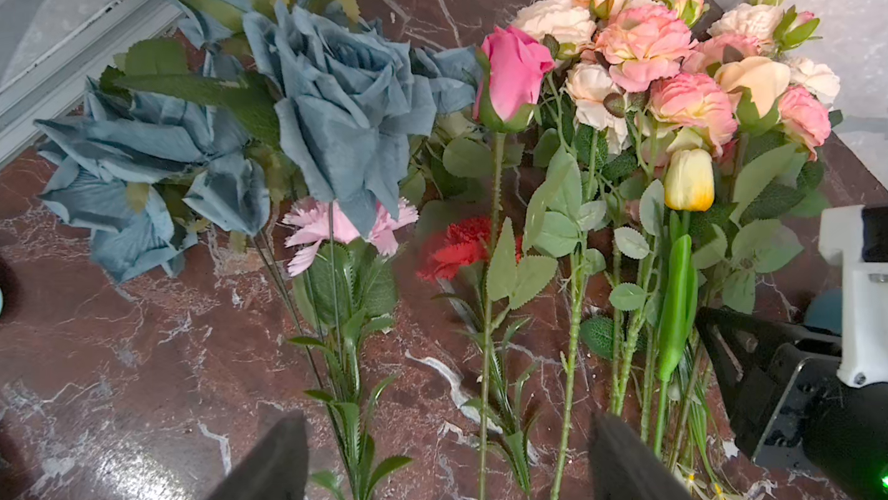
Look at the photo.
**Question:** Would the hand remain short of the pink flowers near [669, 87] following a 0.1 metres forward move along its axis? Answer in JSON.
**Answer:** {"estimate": true}

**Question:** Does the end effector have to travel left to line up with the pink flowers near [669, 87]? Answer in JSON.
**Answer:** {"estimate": false}

